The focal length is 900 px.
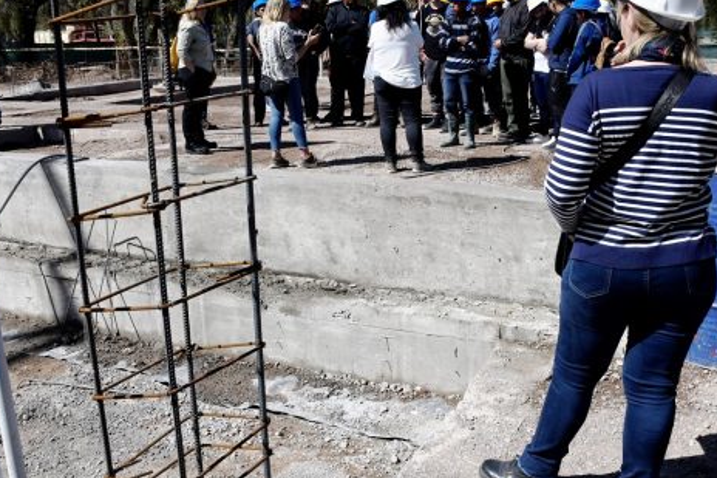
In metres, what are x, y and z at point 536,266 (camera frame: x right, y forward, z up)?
(1.03, 5.13, -0.16)

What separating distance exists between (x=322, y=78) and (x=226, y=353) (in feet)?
42.2

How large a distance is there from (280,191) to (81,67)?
22287mm

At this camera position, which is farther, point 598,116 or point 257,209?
point 257,209

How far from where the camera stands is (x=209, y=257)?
6.37m

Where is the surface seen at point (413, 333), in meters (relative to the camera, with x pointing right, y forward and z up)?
(0.33, 5.36, -0.56)

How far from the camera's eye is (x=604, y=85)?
2.48 m

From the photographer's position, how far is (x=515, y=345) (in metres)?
4.92

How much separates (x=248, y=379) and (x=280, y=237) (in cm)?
96

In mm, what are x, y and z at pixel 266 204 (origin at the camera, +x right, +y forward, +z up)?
(-611, 6051, 228)

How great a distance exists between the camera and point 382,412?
17.4 feet

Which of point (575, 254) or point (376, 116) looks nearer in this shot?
point (575, 254)

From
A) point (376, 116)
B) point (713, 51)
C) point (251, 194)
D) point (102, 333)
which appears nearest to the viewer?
point (251, 194)

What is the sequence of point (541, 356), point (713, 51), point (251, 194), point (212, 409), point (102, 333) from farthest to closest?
point (713, 51)
point (102, 333)
point (212, 409)
point (541, 356)
point (251, 194)

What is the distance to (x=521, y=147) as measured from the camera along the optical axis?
30.1 ft

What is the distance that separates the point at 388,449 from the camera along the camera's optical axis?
16.0ft

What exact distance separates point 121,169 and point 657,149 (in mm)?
4890

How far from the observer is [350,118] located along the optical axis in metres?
11.9

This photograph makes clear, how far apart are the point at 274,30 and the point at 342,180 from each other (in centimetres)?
283

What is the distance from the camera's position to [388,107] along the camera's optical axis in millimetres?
7611

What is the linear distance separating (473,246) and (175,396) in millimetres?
3204

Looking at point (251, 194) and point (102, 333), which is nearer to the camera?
point (251, 194)

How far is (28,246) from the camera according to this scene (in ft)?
23.7
